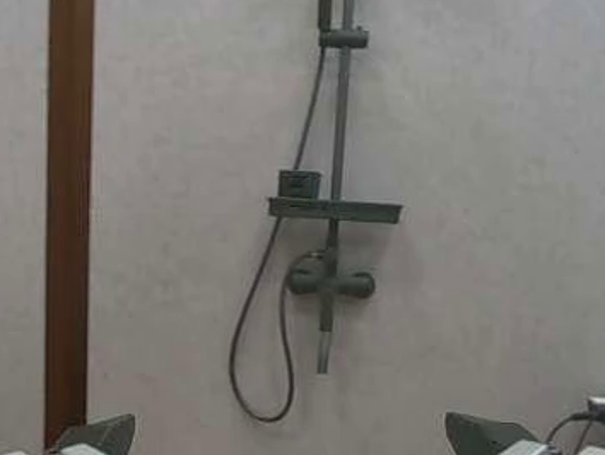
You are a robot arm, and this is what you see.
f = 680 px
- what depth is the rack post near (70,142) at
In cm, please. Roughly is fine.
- About 74 centimeters
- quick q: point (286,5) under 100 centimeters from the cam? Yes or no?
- No
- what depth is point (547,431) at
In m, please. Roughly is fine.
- About 1.50 meters
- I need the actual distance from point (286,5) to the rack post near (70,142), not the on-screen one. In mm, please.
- About 917 millimeters
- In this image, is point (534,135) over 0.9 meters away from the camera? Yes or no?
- Yes
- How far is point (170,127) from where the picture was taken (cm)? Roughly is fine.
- About 156 centimeters
